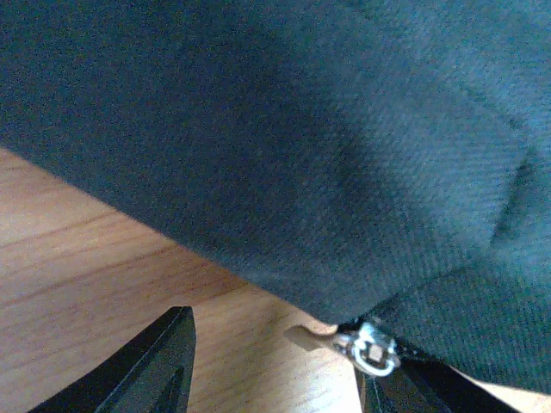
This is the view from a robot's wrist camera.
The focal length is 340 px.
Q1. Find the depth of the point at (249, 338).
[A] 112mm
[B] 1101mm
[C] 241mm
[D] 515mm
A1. A

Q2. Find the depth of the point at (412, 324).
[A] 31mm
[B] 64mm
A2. B

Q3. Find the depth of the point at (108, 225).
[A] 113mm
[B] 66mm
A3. A

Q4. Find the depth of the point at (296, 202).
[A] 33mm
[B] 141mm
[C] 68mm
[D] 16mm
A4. C

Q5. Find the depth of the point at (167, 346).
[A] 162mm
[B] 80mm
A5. B

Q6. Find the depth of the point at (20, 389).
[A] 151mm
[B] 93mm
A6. B

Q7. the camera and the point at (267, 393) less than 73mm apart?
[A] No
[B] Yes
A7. A

